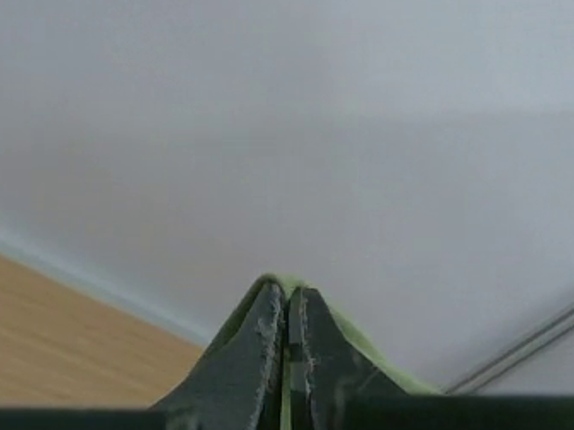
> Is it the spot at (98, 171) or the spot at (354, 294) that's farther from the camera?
The spot at (354, 294)
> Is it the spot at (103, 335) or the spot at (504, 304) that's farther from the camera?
The spot at (504, 304)
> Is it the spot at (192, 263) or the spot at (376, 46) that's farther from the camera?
The spot at (192, 263)
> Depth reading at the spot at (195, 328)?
About 98.2 cm
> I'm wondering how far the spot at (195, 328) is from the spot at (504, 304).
About 48.7 cm
